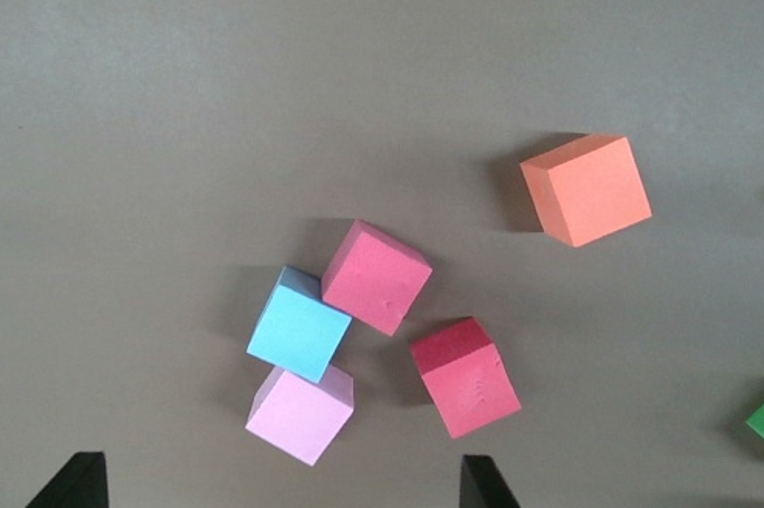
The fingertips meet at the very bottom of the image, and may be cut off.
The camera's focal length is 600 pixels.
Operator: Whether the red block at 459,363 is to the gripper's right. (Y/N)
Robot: Y
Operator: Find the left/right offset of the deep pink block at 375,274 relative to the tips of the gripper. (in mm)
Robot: Right by 50 mm
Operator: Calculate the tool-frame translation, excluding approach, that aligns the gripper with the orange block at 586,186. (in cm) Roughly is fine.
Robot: Right by 20 cm / up by 9 cm
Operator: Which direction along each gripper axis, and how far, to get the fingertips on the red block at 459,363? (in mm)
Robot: Right by 115 mm / down by 40 mm / forward by 291 mm
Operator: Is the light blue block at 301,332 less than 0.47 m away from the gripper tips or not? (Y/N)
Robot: Y
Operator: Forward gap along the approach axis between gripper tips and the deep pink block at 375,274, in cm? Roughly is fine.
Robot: Approximately 28 cm
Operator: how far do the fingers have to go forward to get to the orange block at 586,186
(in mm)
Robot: Approximately 267 mm
